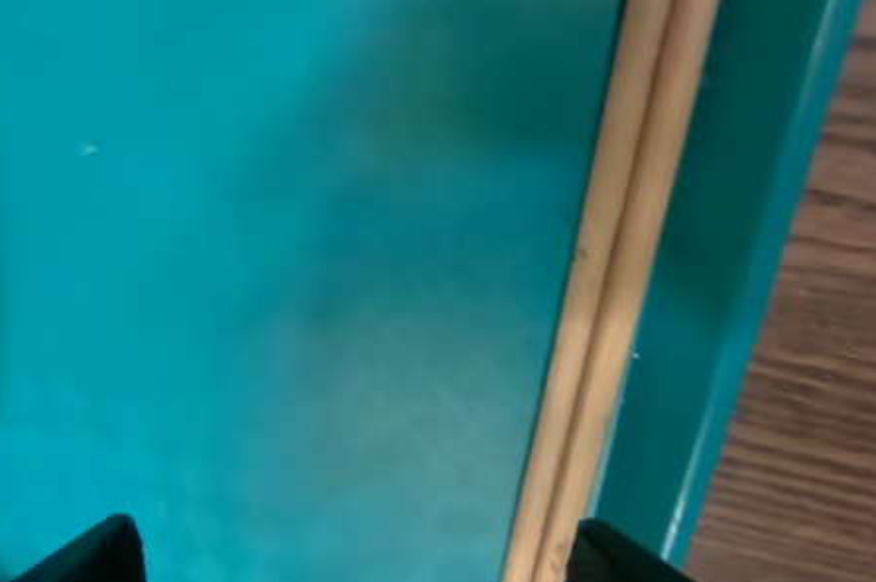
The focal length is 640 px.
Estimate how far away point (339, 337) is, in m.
0.149
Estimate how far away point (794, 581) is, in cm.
14.4
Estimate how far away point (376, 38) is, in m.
0.123
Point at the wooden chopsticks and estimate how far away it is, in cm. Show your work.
Location: (617, 303)
Opposite edges: (562, 311), (637, 327)
Size in pixels = √((637 - 562)² + (327 - 311)²) = 77 px
Real size ≈ 1.5 cm
Distance from the camera = focal length · real size / size in pixels = 640 · 1.5 / 77 = 12.5 cm
